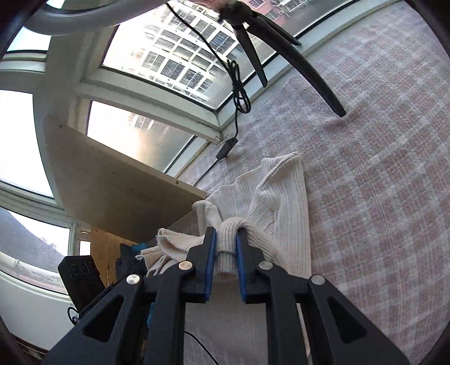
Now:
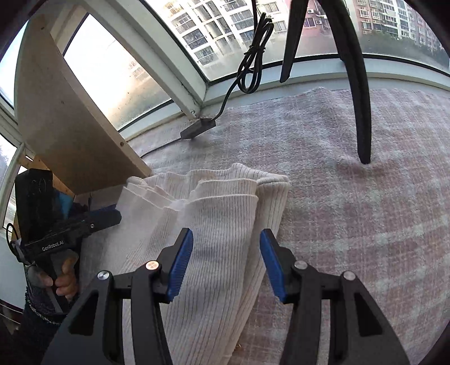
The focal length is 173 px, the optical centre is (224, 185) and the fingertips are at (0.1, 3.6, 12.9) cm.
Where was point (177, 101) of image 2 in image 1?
[200, 135]
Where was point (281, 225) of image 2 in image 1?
[306, 183]
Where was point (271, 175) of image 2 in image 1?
[286, 155]
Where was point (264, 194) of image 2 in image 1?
[286, 169]
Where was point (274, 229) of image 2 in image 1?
[302, 187]
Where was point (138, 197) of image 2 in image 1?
[207, 212]
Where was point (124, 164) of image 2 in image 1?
[184, 196]
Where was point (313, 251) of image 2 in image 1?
[333, 189]
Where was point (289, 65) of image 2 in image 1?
[262, 73]
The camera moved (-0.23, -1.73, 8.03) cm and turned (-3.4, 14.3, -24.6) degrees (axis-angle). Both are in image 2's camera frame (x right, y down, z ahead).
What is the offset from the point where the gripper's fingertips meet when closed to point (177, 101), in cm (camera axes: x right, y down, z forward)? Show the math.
Match in image 1: (200, 135)
Lens distortion: too large to triangulate
Estimated depth ≈ 25.4 cm
Right of the camera ≈ -7.7 cm
Down from the camera ≈ -13.8 cm
Offset = (right, down, depth) - fingertips = (-7.7, -13.8, 25.4) - (0.1, 3.6, 12.9) = (-7.8, -17.4, 12.5) cm
Between the fingers? no
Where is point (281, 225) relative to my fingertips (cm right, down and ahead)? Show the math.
Match in image 1: (306, 183)
Lens distortion: small
Corrected for the turn = (306, 183) rotated by (3.4, -14.3, 24.6) degrees = (255, 196)
Shift in y = 196 - 225 = -29 px
Pixels from centre = 196 - 185 = 11 px
Depth = (focal length * move down - pixels from centre * move ahead) / shift = (173 * (-1.73) - 11 * 8.03) / (-29) = (-299.29 - 88.33) / (-29) = -387.62 / (-29) = 13.4 cm
Right of the camera ≈ 4.7 cm
Down from the camera ≈ 3.3 cm
Offset = (right, down, depth) - fingertips = (4.7, 3.3, 13.4) - (0.1, 3.6, 12.9) = (4.6, -0.3, 0.5) cm
Between the fingers? maybe
